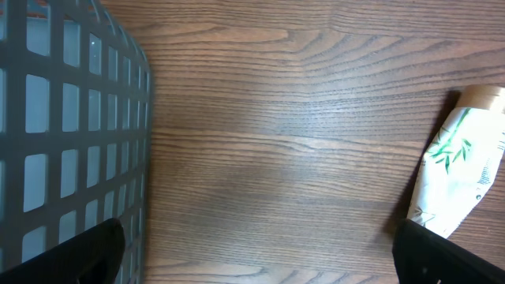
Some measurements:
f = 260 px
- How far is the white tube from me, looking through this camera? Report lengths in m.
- Depth: 0.267 m.
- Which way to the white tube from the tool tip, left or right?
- The answer is right.
